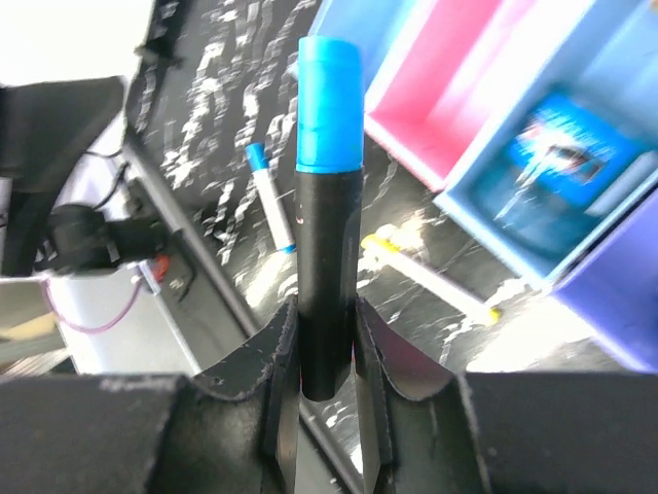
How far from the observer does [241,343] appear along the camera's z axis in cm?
49.5

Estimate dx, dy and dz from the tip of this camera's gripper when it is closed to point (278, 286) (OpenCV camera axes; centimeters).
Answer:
(-5.8, 1.9, 29.3)

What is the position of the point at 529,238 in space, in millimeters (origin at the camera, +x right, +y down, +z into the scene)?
(107, -7, 217)

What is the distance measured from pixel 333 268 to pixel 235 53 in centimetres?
41.1

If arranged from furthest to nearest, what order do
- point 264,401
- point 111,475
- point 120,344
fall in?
point 120,344 → point 264,401 → point 111,475

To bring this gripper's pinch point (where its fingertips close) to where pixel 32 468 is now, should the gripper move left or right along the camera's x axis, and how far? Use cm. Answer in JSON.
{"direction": "left", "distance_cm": 2.1}

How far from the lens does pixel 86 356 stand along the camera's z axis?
0.765m

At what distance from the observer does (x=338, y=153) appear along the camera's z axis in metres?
0.102

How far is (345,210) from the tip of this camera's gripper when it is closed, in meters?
0.052

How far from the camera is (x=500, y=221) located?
22.1 centimetres

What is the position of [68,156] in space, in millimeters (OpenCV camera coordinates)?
(-134, -48, 202)

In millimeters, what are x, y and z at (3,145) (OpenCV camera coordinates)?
(-170, -54, 205)

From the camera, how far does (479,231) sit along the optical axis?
22.0 centimetres

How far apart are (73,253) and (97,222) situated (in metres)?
0.049

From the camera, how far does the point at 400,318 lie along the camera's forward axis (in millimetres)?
348

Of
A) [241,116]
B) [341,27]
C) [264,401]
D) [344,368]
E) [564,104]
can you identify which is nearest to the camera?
[264,401]

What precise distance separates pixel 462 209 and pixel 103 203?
63.3cm

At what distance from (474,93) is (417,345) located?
201 mm

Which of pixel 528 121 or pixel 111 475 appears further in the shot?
pixel 528 121

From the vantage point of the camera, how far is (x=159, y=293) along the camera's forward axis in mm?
608

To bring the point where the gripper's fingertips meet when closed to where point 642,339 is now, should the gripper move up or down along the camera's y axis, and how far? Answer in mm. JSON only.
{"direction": "down", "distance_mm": 25}

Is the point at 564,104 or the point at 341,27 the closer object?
the point at 564,104

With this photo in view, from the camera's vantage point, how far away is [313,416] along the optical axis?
43.8cm

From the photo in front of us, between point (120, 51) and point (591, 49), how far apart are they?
53.6cm

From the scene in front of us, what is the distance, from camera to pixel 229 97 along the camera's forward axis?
45.5cm

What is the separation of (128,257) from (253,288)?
197 mm
